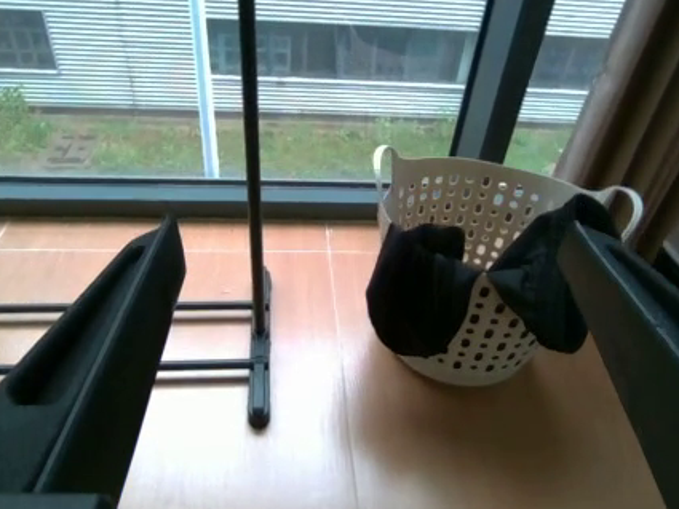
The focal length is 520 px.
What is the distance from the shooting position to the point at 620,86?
775 mm

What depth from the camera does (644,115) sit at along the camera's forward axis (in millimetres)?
794

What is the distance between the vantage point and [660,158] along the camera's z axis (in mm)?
853

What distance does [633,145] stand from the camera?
83.4cm

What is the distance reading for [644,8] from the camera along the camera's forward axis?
704 mm
